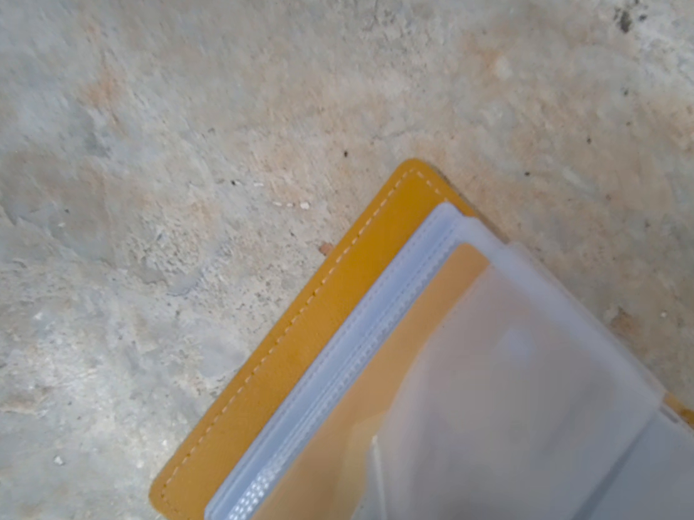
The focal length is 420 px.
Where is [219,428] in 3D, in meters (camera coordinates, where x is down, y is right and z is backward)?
(0.041, -0.033, -0.109)

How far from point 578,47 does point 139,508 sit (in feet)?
0.56

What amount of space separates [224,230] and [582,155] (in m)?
0.10

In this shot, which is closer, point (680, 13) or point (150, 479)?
point (150, 479)

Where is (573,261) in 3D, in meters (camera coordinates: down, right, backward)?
(0.001, 0.066, -0.117)

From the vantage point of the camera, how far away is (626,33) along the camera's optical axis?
0.416 ft

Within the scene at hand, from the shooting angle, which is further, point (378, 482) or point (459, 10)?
point (459, 10)

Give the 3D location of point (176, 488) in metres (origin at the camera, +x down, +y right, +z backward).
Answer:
(0.055, -0.043, -0.107)

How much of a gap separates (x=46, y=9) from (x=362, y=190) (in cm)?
9.1

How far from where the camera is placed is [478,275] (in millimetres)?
114

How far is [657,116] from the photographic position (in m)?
0.12

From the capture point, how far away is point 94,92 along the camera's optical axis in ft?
0.40

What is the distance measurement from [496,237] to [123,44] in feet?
0.36

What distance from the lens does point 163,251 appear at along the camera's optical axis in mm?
116

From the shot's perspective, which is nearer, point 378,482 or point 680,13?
point 378,482

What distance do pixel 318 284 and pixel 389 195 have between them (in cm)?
3.0

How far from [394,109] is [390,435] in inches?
3.29

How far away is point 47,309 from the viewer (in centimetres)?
11.4

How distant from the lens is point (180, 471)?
0.11 meters

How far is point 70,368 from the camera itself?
0.11 metres

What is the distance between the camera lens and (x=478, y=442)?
0.11 meters
